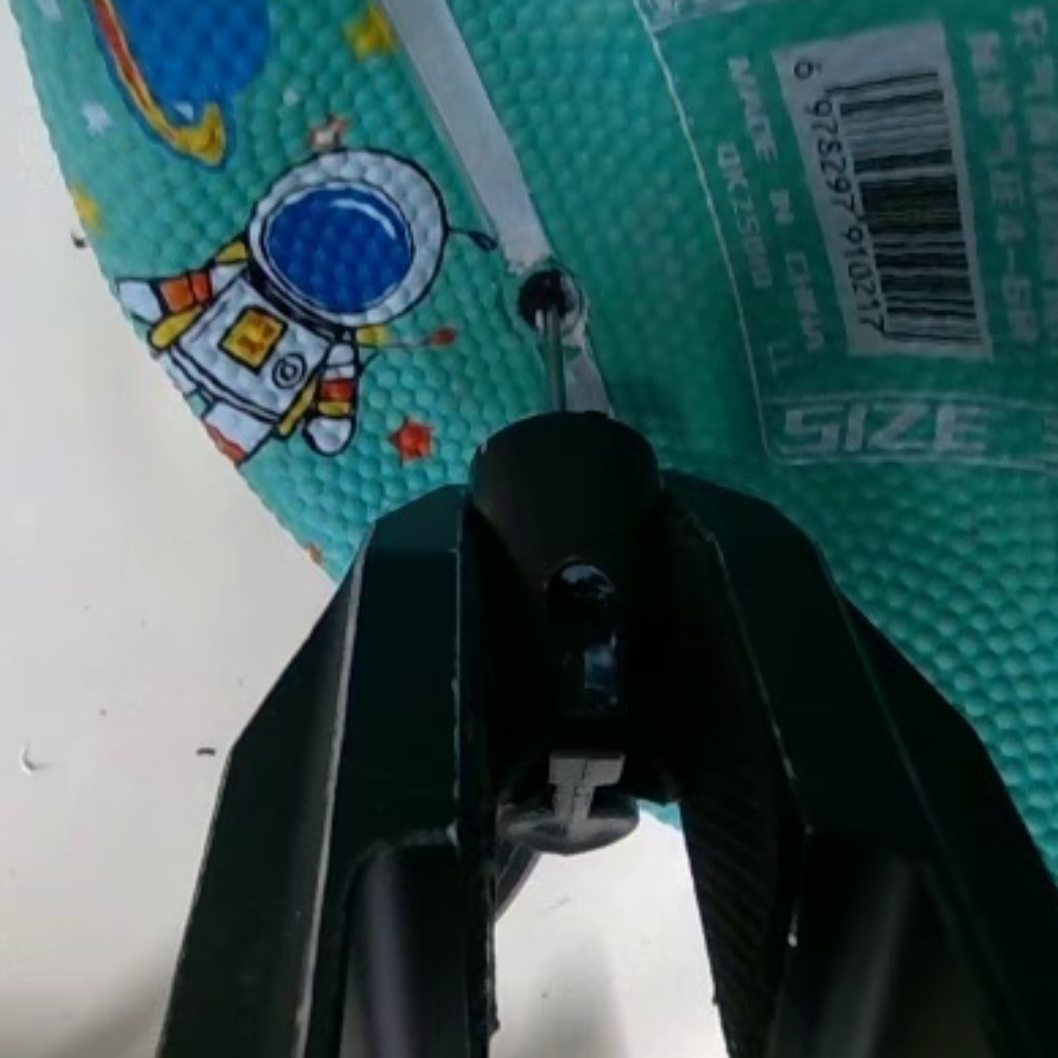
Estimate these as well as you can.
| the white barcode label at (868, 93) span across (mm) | 11 |
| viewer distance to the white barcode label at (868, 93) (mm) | 82 |
